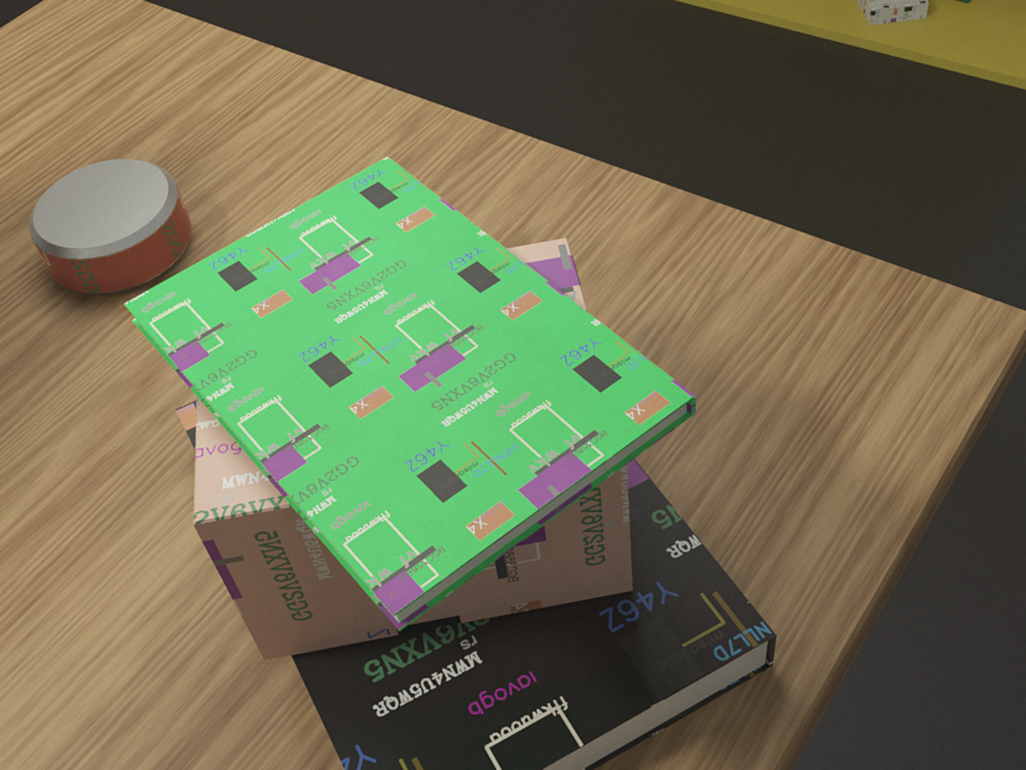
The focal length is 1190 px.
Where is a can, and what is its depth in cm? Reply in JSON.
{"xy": [110, 226], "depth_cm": 66.1}
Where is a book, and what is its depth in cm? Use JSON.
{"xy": [407, 382], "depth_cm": 42.8}
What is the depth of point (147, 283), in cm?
67.9
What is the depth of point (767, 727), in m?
0.470
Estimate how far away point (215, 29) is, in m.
0.851
